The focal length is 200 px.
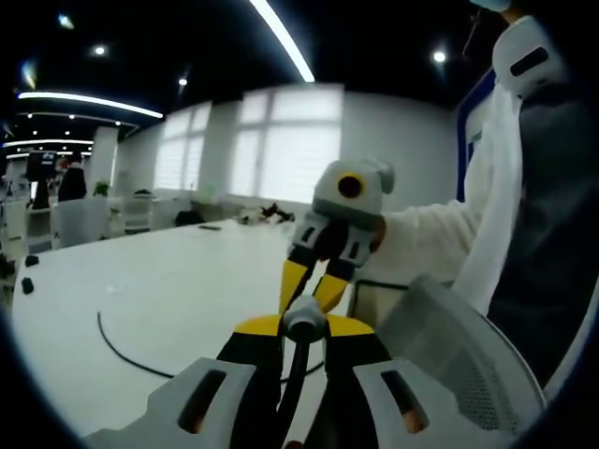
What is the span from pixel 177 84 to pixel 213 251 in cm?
357.3

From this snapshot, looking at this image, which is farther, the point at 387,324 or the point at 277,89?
the point at 277,89

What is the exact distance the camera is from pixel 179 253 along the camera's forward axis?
76.7 cm

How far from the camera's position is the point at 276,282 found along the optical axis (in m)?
0.661

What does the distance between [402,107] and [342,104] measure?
0.829 m

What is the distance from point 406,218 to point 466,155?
2546mm

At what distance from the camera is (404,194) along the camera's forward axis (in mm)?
2198

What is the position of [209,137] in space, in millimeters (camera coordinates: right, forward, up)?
(-1558, 2817, 1479)

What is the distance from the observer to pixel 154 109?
9.110 feet

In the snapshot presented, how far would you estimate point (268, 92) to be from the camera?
8.095 feet

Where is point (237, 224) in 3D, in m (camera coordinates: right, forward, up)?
(-0.543, 1.592, 0.012)

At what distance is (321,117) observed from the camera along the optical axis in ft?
7.682

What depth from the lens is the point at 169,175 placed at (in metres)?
3.145

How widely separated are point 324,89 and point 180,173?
9.302ft

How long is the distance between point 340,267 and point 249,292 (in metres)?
0.456

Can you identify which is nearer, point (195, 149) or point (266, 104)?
point (266, 104)

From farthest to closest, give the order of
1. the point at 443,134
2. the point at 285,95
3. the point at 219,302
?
the point at 285,95, the point at 443,134, the point at 219,302

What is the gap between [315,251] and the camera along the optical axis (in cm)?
19.8

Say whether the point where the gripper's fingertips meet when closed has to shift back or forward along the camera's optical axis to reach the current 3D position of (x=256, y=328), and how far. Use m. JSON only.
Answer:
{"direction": "back", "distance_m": 0.029}

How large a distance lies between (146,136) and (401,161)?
17.258 ft

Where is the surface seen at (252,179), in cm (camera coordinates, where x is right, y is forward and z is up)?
(-71.4, 270.6, 67.3)

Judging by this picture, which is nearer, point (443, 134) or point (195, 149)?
point (443, 134)

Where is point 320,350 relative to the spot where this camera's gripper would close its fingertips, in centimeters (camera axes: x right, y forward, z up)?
(3.4, 23.6, -19.8)

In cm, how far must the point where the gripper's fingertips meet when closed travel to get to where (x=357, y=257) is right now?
9.4

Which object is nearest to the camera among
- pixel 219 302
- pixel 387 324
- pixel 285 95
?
pixel 387 324

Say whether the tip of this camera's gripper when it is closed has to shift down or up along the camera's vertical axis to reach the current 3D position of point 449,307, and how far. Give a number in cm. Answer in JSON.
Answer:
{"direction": "down", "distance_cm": 3.2}

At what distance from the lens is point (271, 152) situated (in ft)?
8.465
